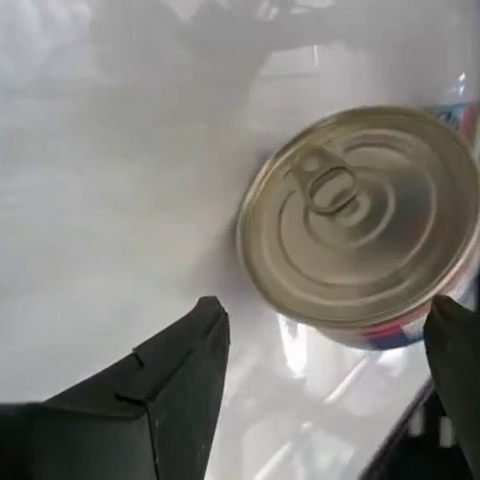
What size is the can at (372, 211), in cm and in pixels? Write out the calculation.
True size ≈ 7.9 cm
Edges: (291, 318), (442, 122)
Size in the image = √((442 − 291)² + (318 − 122)²) = 247 px
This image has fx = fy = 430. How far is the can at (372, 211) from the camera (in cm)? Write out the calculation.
Distance from the camera = focal length × true size / size in the image = 430 × 7.9 / 247 = 13.8 cm
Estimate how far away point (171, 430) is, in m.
0.07
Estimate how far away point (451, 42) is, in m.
0.34
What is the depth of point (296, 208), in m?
0.15
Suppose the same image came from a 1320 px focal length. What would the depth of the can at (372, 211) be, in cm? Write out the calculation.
Distance from the camera = focal length × true size / size in the image = 1320 × 7.9 / 247 = 42.2 cm
